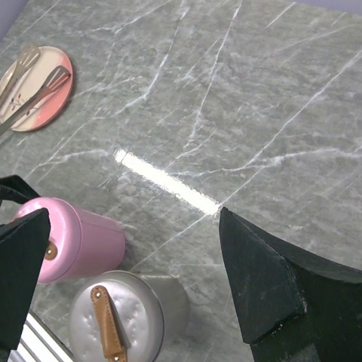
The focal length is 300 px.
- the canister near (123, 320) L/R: left
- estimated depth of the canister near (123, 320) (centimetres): 30.0
